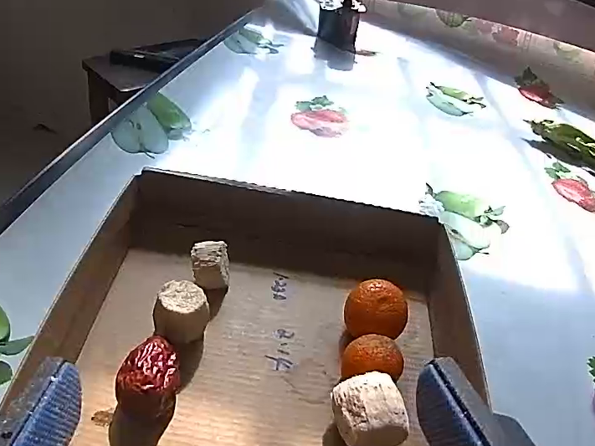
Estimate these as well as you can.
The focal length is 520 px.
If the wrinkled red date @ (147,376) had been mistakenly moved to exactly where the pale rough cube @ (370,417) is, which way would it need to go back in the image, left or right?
left
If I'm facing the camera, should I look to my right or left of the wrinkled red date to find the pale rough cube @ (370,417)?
left
